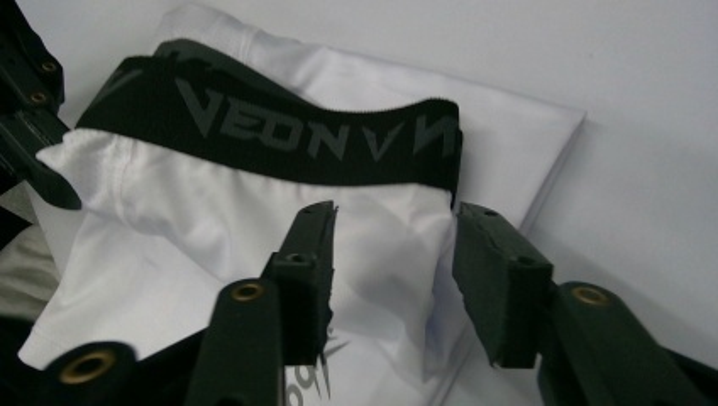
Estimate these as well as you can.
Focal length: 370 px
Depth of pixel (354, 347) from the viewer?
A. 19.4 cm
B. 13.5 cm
B
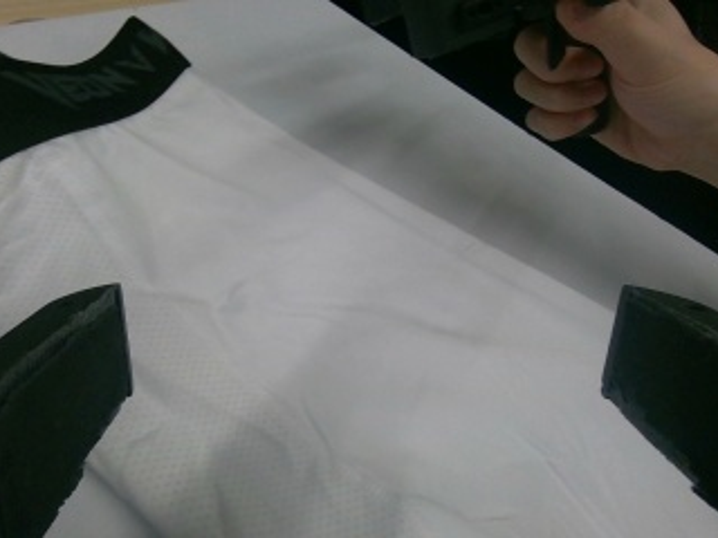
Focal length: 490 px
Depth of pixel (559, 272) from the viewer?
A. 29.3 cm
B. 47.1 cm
A
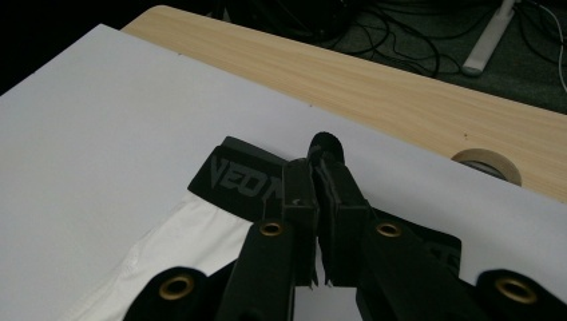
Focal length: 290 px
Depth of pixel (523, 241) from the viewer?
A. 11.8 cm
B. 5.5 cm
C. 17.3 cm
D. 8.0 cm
C
